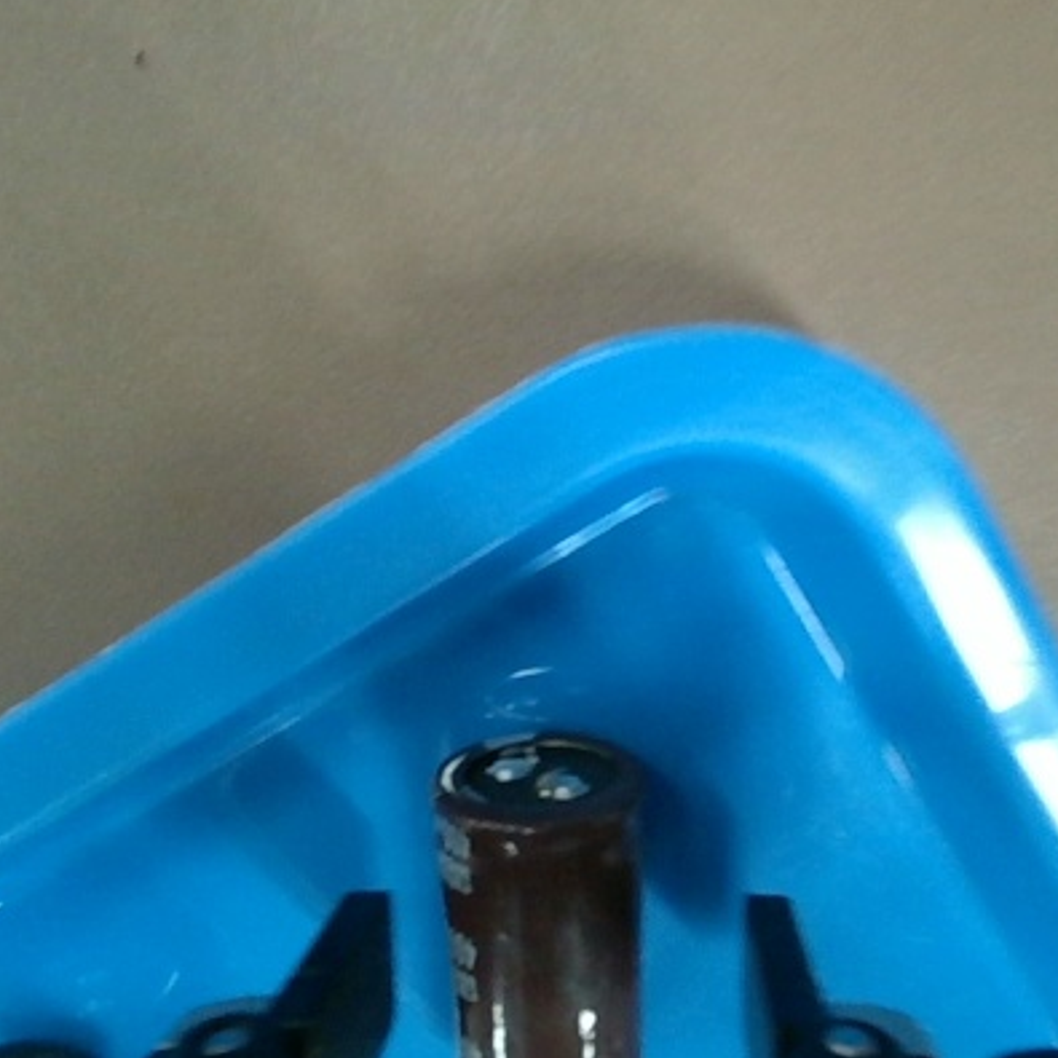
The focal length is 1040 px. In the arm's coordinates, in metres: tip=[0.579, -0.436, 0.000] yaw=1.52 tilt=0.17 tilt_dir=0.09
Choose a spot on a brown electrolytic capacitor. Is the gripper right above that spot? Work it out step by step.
Brown electrolytic capacitor: pixel (539, 970)
Going straight down, the gripper lands at: (564, 982)
Error right in the picture ≈ -0.002 m
Error up in the picture ≈ 0.020 m
Picture right, in the arm's axes = (cos(yaw), sin(yaw)) = (cos(1.52), sin(1.52)) = (0.051, 0.999)
Picture up, in the arm's axes = (-sin(yaw), cos(yaw)) = (-0.999, 0.051)
Move = error right · picture right + error up · picture up = -0.002 · (0.051, 0.999) + 0.020 · (-0.999, 0.051) = (-0.020, -0.001) m
Target = tip + move = (0.579, -0.436) + (-0.020, -0.001) = (0.559, -0.437) m
Length of the move = √((-0.020)² + (-0.001)²) = 0.02002 m
Lined up (within 0.02 m)? 0.02002 ≥ 0.02, so no
